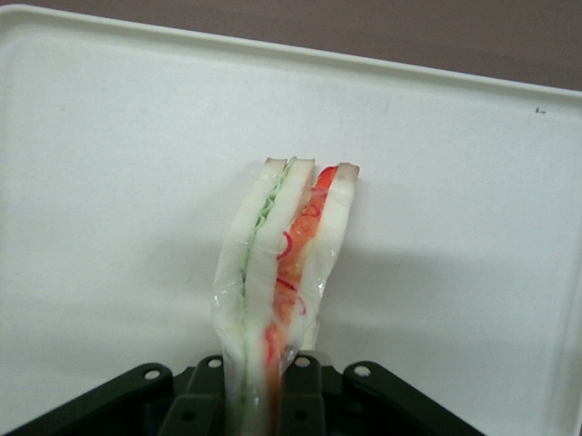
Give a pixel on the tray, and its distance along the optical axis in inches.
109,182, 8.0 inches
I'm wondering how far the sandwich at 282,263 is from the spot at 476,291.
5.5 inches
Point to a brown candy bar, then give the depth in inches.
brown candy bar not visible
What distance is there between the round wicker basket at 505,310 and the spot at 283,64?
can't see any round wicker basket
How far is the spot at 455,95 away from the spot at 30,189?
9.9 inches
